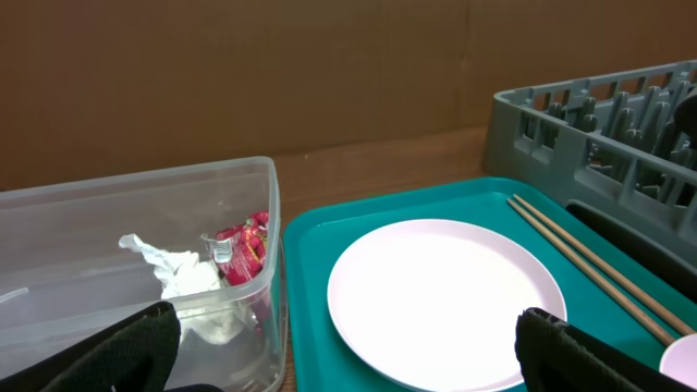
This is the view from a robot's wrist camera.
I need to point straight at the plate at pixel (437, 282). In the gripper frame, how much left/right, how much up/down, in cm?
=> Right: 7.8 centimetres, then down: 13.4 centimetres
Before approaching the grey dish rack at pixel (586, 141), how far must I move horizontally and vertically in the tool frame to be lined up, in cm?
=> Right: 23.4 centimetres, then down: 3.1 centimetres
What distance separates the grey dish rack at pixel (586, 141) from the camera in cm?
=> 34.6 centimetres
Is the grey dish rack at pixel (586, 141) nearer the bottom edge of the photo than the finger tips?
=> No
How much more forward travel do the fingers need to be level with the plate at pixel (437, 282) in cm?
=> 17.8 centimetres
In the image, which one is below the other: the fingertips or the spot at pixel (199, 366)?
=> The spot at pixel (199, 366)
